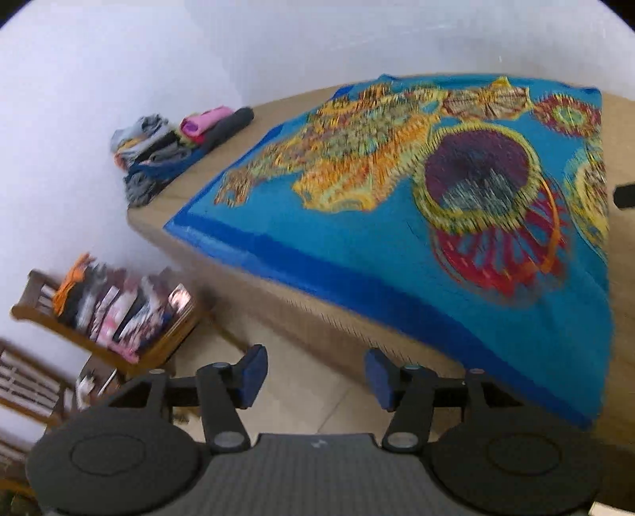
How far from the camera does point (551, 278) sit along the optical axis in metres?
0.213

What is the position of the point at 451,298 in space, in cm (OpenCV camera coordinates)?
(13.1, 1.9, 25.4)

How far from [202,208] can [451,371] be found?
627 millimetres

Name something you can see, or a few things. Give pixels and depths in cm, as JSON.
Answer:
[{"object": "cloth", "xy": [397, 246], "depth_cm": 31.9}, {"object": "chair", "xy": [86, 341], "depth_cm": 76.7}]

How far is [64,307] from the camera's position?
0.732 meters

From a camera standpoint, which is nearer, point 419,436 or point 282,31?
point 419,436

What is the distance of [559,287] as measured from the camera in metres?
0.205

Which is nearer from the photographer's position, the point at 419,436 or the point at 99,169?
the point at 419,436

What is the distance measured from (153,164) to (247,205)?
2.340 feet

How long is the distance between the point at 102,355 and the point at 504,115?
1.264m

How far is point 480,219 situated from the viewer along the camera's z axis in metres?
0.289

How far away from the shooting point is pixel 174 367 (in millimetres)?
1427

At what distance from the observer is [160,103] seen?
1.083m

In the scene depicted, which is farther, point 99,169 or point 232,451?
point 99,169

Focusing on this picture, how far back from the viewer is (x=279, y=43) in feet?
3.040

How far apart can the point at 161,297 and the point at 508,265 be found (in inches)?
41.44

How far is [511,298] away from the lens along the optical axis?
224 millimetres

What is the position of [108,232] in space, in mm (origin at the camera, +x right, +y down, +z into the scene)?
(-913, -209, 1114)
